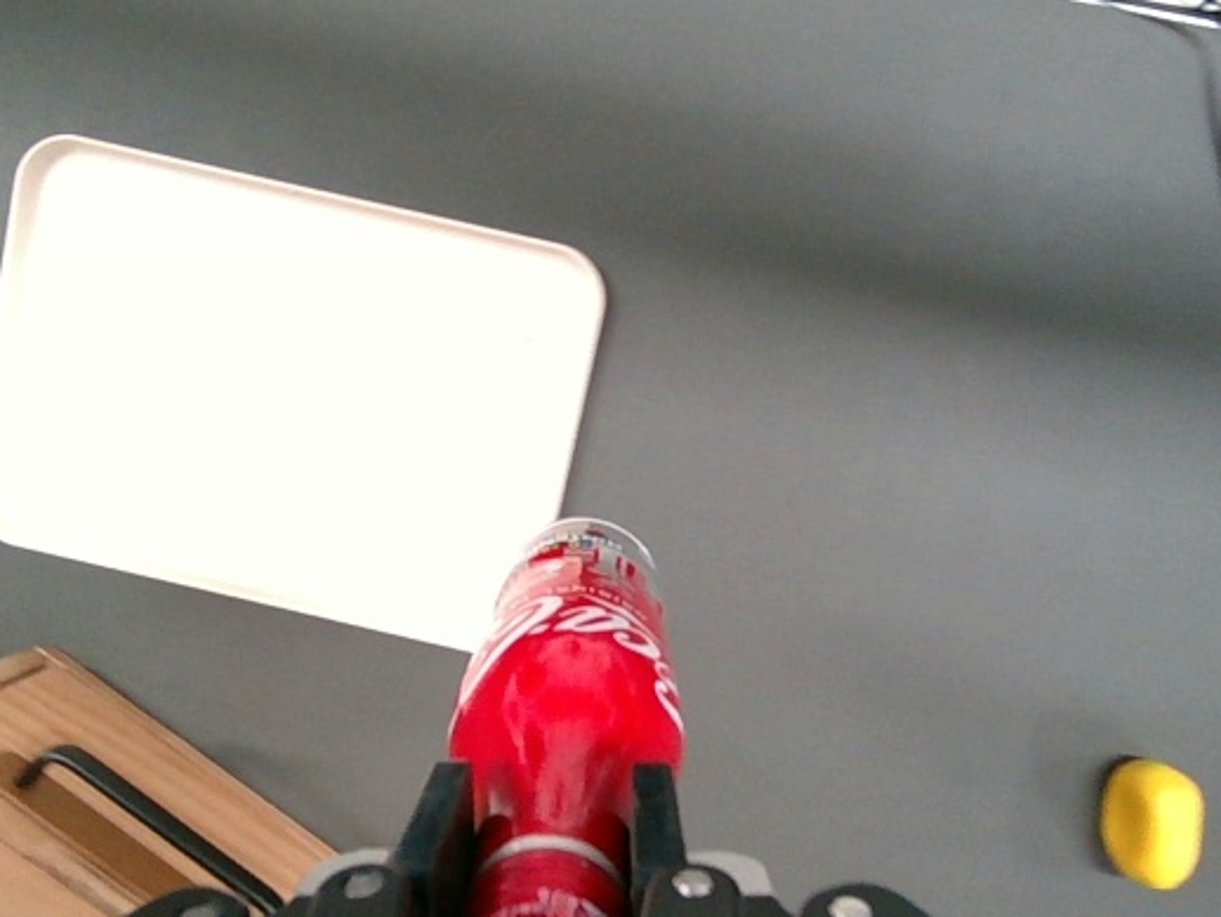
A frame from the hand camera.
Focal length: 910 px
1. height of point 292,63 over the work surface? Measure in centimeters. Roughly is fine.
0cm
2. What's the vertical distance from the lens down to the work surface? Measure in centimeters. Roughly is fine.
58cm
